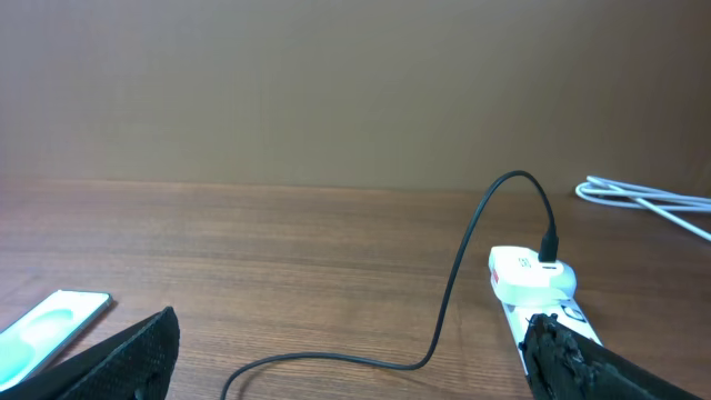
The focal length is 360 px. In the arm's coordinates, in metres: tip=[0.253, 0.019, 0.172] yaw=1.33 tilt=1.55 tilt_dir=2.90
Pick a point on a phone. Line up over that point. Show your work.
Phone: at (44, 322)
Going straight down, the gripper lands: below the image
Gap right in the image: about -0.301 m
Gap up in the image: about 0.190 m
Image right, in the arm's axes = (cos(yaw), sin(yaw)) = (cos(1.33), sin(1.33)) = (0.238, 0.971)
Image up, in the arm's axes = (-sin(yaw), cos(yaw)) = (-0.971, 0.238)
Move = gap right * image right + gap up * image up = -0.301 * (0.238, 0.971) + 0.190 * (-0.971, 0.238) = (-0.256, -0.247) m
Goal = tip + move = (0.253, 0.019) + (-0.256, -0.247) = (-0.003, -0.228) m
Distance to move = sqrt((-0.256)^2 + (-0.247)^2) = 0.356 m
Lined up before the move (within 0.02 m)? 0.356 >= 0.02, so no
